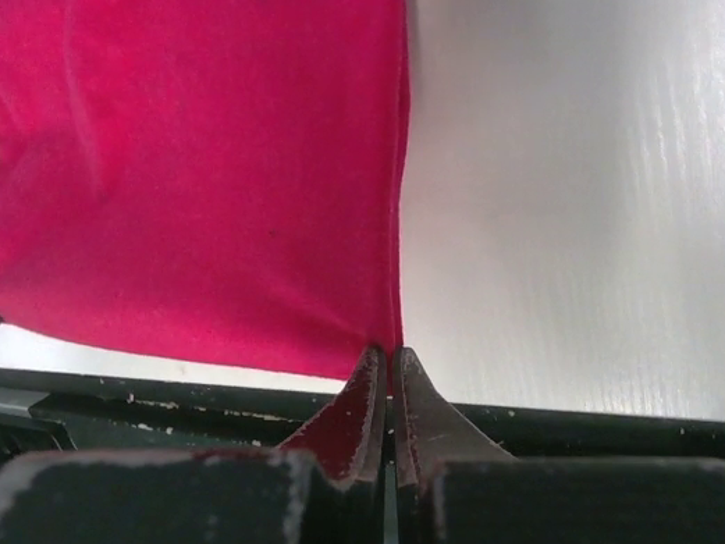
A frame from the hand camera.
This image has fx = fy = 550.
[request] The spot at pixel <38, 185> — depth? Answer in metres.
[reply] 0.277
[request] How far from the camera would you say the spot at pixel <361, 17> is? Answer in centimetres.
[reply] 17.6
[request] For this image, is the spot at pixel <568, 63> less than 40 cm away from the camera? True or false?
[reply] true
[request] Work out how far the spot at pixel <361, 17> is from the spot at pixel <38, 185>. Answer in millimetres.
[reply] 192
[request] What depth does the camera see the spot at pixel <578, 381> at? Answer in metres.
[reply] 0.201
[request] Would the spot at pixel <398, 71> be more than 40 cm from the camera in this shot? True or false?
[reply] false
